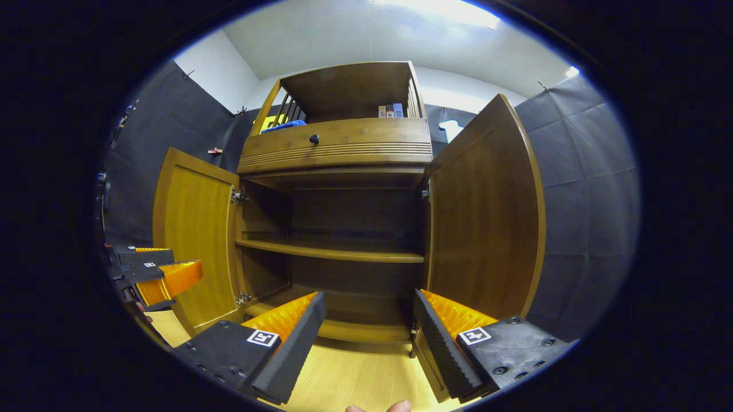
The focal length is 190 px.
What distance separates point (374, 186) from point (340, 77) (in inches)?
23.00

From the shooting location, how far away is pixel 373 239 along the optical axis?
72.4cm

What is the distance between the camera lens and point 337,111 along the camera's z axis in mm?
871

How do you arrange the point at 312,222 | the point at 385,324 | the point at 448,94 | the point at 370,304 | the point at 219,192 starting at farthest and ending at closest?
the point at 448,94 > the point at 312,222 > the point at 370,304 > the point at 385,324 > the point at 219,192

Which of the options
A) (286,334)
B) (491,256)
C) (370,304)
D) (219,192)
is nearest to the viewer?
(286,334)

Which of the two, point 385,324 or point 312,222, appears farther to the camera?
point 312,222

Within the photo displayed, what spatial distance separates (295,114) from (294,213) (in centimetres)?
60.3

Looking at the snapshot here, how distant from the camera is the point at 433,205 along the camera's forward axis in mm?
355

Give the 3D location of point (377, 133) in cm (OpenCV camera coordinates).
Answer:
(2.5, -21.6, 41.4)

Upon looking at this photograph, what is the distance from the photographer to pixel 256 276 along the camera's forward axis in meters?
0.532

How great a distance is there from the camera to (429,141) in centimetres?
39.2

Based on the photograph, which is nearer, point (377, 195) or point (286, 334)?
point (286, 334)

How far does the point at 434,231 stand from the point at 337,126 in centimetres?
37.8

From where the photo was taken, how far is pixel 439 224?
0.322 metres

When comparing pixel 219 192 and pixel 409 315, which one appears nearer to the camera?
pixel 219 192

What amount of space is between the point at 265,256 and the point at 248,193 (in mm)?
280

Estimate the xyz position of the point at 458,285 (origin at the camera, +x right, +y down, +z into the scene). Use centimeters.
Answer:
(13.2, 12.3, 22.2)

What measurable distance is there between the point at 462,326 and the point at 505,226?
0.378 ft

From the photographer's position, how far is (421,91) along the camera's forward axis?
44.7cm

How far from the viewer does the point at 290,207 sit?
31.09 inches

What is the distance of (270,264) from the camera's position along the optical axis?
2.043ft

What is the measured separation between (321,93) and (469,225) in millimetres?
904

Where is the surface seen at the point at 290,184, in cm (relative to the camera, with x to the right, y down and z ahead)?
(-28.1, -10.6, 61.5)
